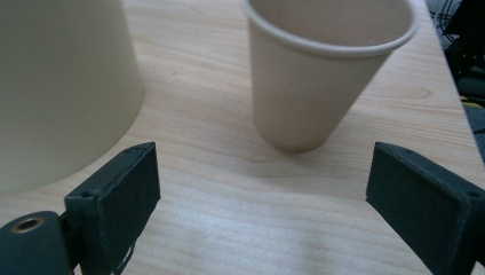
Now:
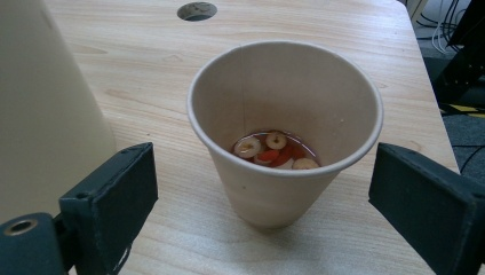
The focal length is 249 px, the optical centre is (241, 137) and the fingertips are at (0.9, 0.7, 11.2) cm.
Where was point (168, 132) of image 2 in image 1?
[193, 72]
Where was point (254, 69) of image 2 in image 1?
out of view
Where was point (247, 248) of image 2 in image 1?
[274, 166]
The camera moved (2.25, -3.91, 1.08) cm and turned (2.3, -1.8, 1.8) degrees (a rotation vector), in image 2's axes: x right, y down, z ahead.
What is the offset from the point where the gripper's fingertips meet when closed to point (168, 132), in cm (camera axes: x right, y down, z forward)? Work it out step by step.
Same point in image 1: (193, 72)
Lens distortion: small
Without the rotation = (193, 72) rotated by (-2.3, 1.8, -1.8) degrees = (200, 84)
Shift in y = 84 − 132 = -48 px
Pixels from centre = 84 − 137 = -53 px
Depth = (focal length × move down − pixels from centre × move ahead) / shift = (249 × (-3.91) − (-53) × 1.08) / (-48) = (-973.59 − (-57.24)) / (-48) = -916.35 / (-48) = 19.1 cm
Right of the camera = (x − centre x) × depth / focal length = (168 − 241) × 19.1 / 249 = -5.6 cm
Down from the camera = (y − centre y) × depth / focal length = (132 − 137) × 19.1 / 249 = -0.4 cm
From the fingertips = (right, down, depth) − fingertips = (-5.6, -0.4, 19.1) − (0.9, 0.7, 11.2) = (-6.5, -1.1, 7.9) cm
If I closed now, would that point be between the fingertips? no
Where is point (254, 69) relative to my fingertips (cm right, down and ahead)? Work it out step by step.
Same point in image 1: out of view, so can't triangulate
Depth by eye ≈ 12.8 cm
Right of the camera = (x − centre x) × depth / focal length = (254 − 241) × 12.8 / 249 = 0.7 cm
Down from the camera = (y − centre y) × depth / focal length = (69 − 137) × 12.8 / 249 = -3.5 cm
From the fingertips = (right, down, depth) − fingertips = (0.7, -3.5, 12.8) − (0.9, 0.7, 11.2) = (-0.2, -4.2, 1.6) cm
If I closed now, would that point be between the fingertips? no
